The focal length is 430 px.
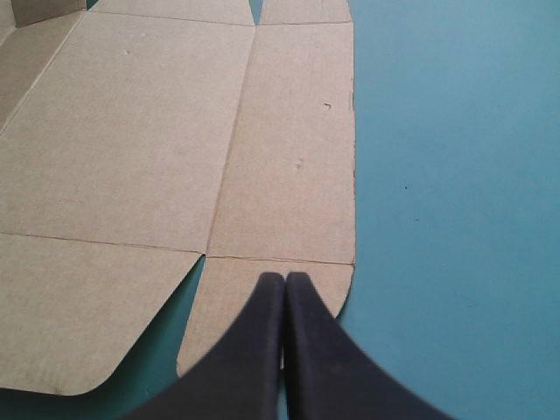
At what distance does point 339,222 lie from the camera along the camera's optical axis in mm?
290

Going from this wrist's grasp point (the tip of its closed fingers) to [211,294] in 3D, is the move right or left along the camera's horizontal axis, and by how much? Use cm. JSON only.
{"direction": "left", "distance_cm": 4.2}

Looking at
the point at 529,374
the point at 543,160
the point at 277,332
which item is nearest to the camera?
the point at 277,332

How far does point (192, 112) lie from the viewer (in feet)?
1.203

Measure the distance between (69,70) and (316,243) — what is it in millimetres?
297

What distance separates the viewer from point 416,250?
274mm

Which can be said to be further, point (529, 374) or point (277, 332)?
point (529, 374)

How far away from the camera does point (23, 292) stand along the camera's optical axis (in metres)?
0.265

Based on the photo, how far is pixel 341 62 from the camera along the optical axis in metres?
0.398

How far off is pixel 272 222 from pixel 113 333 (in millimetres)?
117

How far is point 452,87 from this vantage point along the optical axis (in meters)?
0.365

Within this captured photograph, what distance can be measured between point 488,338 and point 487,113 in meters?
0.183

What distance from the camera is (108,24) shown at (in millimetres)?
459

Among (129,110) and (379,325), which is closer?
(379,325)

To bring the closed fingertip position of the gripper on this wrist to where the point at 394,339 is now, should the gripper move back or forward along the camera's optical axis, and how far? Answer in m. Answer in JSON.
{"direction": "forward", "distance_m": 0.119}

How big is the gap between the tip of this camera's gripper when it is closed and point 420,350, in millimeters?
148

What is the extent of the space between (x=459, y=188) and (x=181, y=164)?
0.202 meters

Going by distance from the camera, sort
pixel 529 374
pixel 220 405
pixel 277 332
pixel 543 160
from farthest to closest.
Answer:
pixel 543 160, pixel 529 374, pixel 277 332, pixel 220 405

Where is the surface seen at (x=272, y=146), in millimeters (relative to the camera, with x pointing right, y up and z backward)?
(-5, 34, -339)

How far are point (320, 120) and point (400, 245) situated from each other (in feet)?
0.419

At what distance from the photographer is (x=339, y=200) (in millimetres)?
301

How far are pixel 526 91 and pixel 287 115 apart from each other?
195 millimetres

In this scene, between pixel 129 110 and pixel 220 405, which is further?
pixel 129 110

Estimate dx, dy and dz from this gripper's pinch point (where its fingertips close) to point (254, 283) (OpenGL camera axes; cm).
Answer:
(-1.7, -2.5, -14.3)

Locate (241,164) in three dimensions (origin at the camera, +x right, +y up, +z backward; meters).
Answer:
(-0.028, 0.020, -0.329)

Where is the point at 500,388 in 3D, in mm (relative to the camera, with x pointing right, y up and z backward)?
(113, -101, -222)

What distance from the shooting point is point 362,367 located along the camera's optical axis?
75 mm
